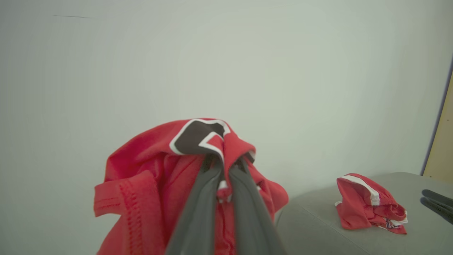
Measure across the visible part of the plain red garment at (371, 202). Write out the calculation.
Physical size ≈ 12.8 cm
Edges: (370, 226), (373, 181)
Size in pixels = √((373 − 370)² + (226 − 181)²) = 45 px
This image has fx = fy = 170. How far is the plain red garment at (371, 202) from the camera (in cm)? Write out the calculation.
Depth = focal length × physical size ÷ size in pixels = 170 × 12.8 ÷ 45 = 48.4 cm
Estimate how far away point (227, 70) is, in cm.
51.7
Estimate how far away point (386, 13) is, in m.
0.820
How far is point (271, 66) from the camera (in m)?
0.583
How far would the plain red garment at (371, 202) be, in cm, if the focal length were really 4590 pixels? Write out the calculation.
Depth = focal length × physical size ÷ size in pixels = 4590 × 12.8 ÷ 45 = 1305.6 cm
